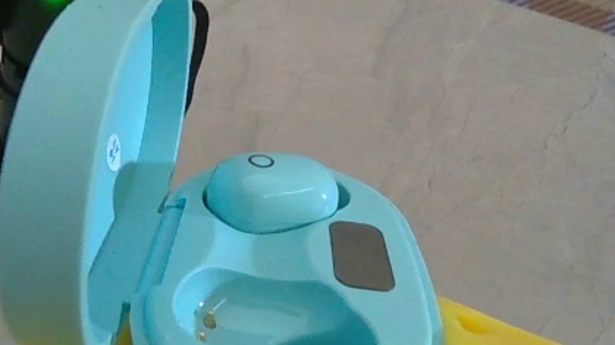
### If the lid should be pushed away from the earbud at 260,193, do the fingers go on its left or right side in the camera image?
right

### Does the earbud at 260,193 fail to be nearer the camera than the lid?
yes

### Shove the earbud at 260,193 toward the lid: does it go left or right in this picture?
left

